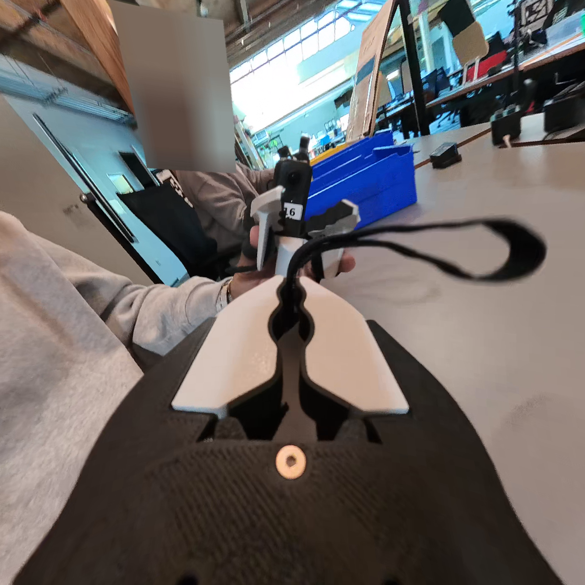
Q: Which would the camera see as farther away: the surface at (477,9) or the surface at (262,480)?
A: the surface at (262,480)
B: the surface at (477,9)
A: B: the surface at (477,9)
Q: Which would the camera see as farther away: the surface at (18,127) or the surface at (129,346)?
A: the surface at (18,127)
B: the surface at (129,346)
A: A: the surface at (18,127)
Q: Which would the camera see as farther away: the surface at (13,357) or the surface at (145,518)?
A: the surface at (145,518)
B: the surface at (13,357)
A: B: the surface at (13,357)
